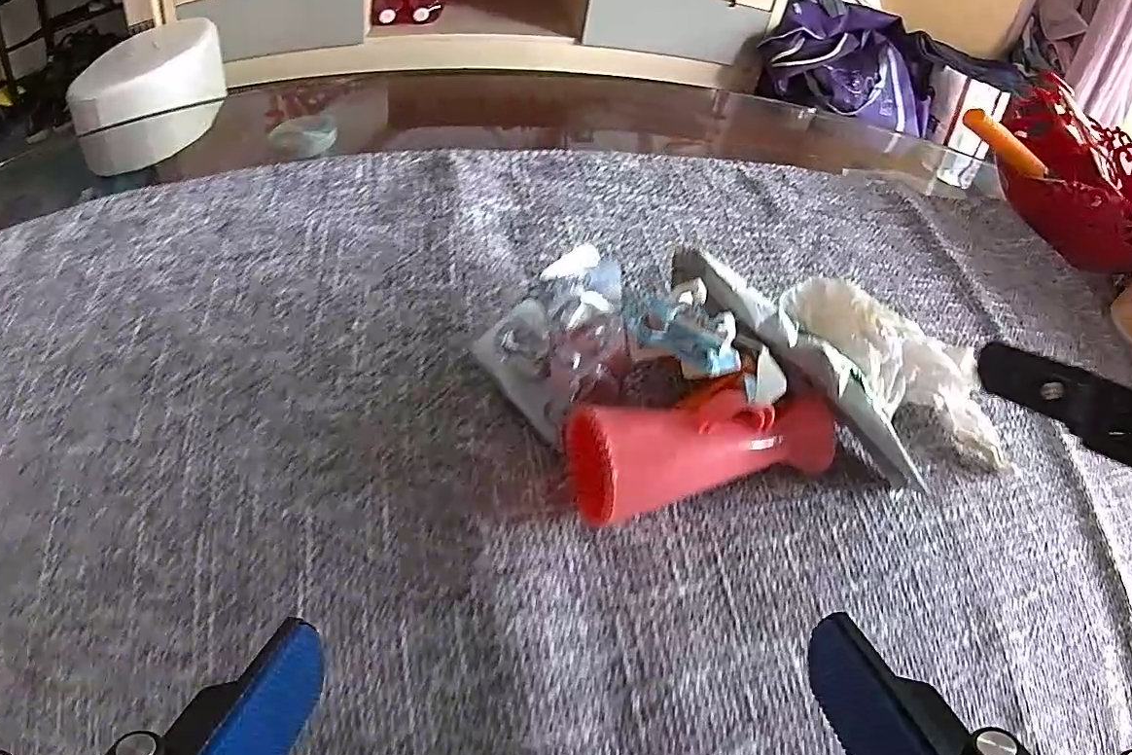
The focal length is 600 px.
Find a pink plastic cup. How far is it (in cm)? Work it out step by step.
Pixel: (687, 449)
Edges: (690, 393), (710, 491)
Apparent size = √((710 - 690)² + (491 - 393)²) = 100 px
True size ≈ 3.0 cm
Distance from the camera = focal length · true size / apparent size = 600 · 3.0 / 100 = 18.0 cm
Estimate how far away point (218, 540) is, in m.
0.167
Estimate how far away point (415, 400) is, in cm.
20.6
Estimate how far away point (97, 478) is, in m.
0.168
